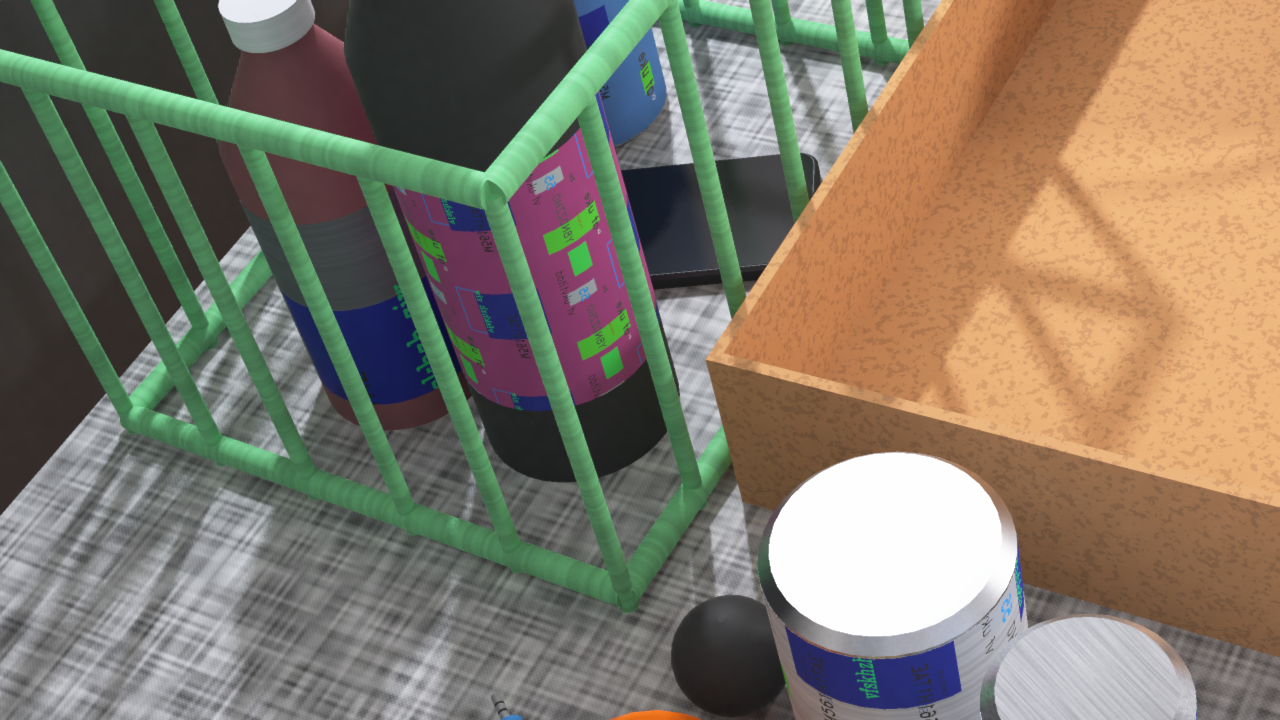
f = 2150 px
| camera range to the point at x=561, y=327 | 74.3 cm |
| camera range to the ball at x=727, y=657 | 68.6 cm |
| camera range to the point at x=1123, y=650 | 54.1 cm |
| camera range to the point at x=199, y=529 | 82.1 cm |
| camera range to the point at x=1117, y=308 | 80.1 cm |
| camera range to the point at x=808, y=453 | 73.4 cm |
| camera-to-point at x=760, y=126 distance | 91.9 cm |
